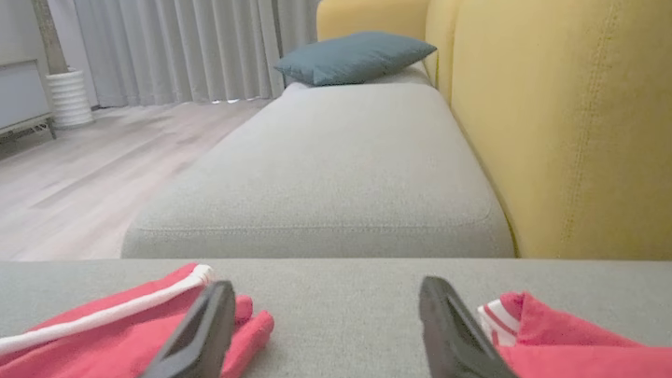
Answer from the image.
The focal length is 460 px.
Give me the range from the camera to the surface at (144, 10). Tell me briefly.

The camera is 12.3 ft from the surface at (144, 10).

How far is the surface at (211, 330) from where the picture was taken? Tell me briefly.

I'd estimate 0.3 ft.

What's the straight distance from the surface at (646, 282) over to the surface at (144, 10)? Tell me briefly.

roughly 13.3 ft

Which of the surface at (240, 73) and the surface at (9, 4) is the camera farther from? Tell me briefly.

I think the surface at (240, 73).

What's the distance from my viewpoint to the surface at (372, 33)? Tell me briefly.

Roughly 6.3 ft.

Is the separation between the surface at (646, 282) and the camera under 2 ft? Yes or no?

Yes

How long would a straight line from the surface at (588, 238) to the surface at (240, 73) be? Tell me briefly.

The distance is about 11.7 ft.

